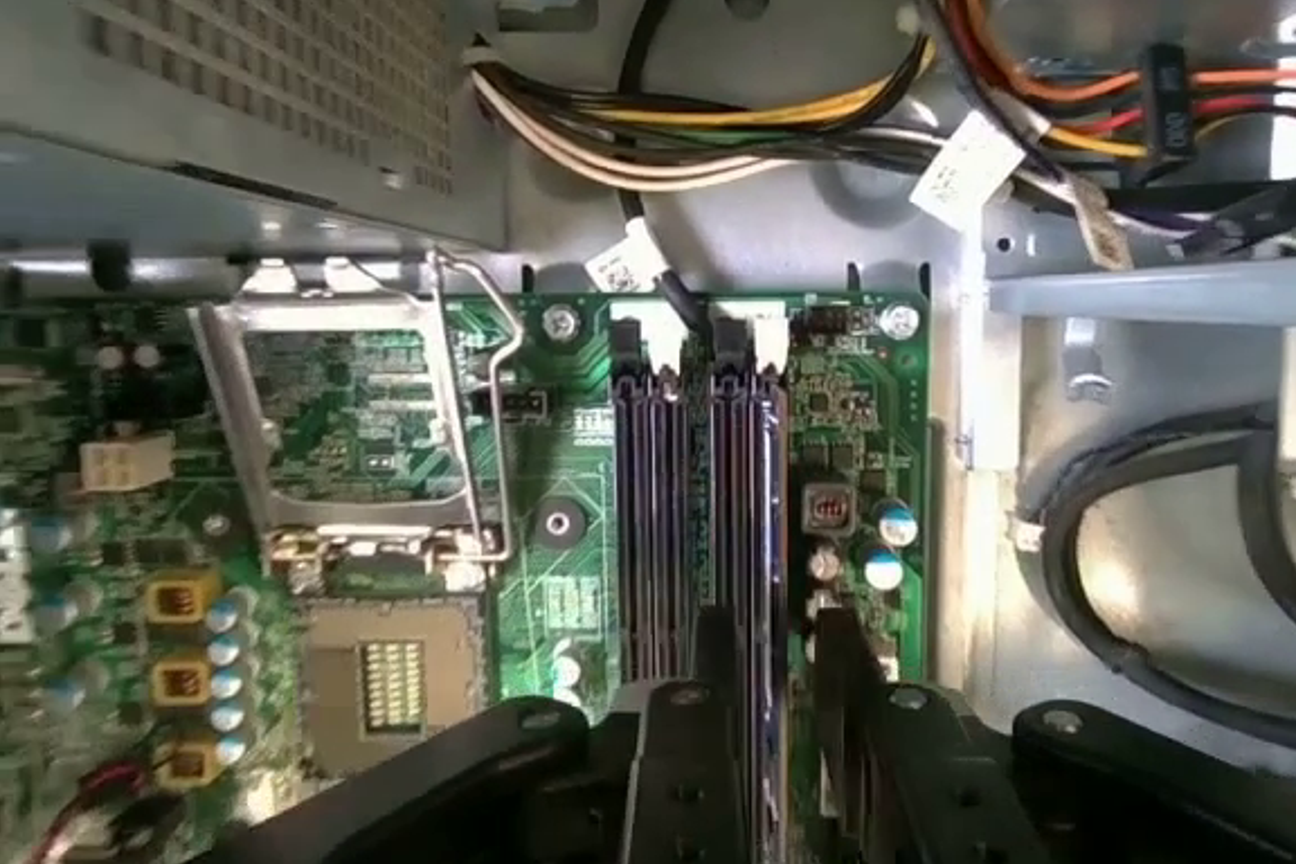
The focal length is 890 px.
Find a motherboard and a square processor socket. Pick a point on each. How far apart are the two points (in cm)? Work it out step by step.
Motherboard: pixel (307, 527), depth: about 18.9 cm
Square processor socket: pixel (392, 673), depth: about 19.7 cm
Gap across the image: about 3.7 cm
Depth gap = 19.7 - 18.9 = 0.8 cm
Distance = sqrt(gap across the image^2 + depth gap^2) = sqrt(3.7^2 + 0.8^2) = 3.8 cm
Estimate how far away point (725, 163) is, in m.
0.190
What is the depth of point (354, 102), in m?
0.114
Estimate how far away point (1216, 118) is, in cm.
17.2
